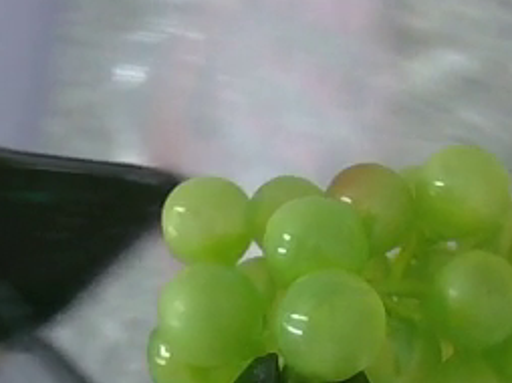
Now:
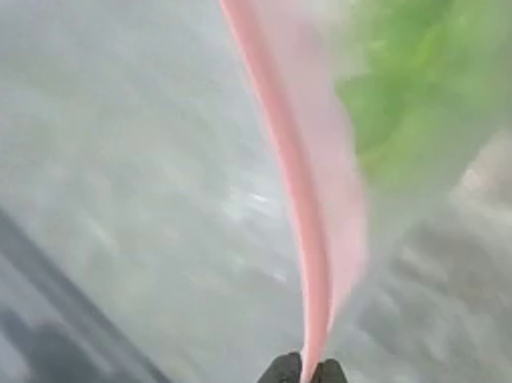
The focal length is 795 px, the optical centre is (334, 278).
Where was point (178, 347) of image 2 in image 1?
out of view
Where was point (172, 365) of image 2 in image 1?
out of view
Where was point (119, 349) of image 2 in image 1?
out of view
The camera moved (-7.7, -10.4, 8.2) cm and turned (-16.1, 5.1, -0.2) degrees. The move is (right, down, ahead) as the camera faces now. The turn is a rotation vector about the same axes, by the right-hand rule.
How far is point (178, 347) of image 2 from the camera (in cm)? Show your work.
Match in image 1: out of view, so can't triangulate
Depth ~ 48.1 cm
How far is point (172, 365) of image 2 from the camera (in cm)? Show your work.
Match in image 1: out of view, so can't triangulate
Depth ~ 48.7 cm
